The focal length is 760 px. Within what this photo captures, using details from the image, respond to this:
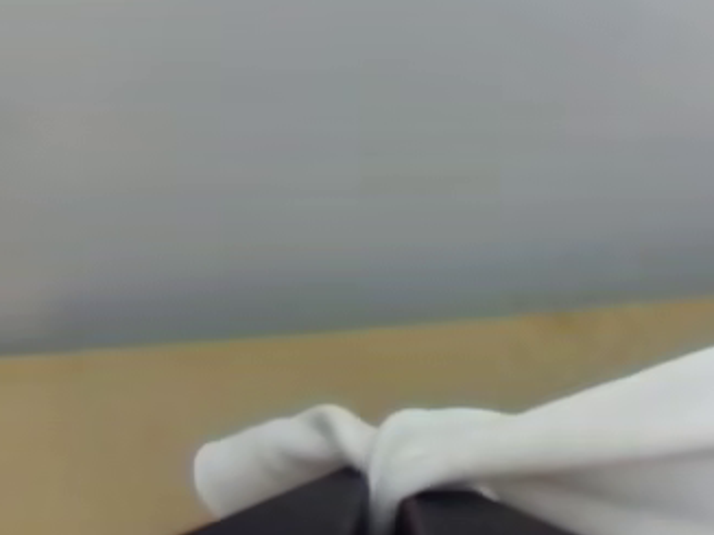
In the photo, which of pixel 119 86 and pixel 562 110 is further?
pixel 562 110

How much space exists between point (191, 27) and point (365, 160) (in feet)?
0.45

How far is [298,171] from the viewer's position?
0.45m

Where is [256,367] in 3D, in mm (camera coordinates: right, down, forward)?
(-62, 62, 463)

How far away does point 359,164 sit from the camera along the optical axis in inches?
18.00

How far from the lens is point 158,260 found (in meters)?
0.46

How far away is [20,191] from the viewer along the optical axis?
1.309ft

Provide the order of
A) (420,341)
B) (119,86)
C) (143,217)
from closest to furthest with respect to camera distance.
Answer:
(119,86) → (143,217) → (420,341)

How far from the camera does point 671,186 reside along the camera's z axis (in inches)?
21.73

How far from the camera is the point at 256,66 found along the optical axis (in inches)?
15.60

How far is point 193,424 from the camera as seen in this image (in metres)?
0.42

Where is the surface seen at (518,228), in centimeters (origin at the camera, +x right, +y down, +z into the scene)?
(11.5, -2.8, 53.0)

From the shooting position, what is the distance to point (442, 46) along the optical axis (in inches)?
16.56

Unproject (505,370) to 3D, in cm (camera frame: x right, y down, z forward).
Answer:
(9.9, 6.8, 49.2)

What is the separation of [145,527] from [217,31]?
0.856ft

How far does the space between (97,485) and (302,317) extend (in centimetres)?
19.2

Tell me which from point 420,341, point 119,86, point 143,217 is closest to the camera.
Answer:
point 119,86

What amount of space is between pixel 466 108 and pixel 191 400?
9.54 inches

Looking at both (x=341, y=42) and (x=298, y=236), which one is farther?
(x=298, y=236)

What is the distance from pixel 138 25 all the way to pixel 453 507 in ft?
1.11

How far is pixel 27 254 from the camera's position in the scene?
0.42m

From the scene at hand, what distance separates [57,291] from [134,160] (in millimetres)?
104
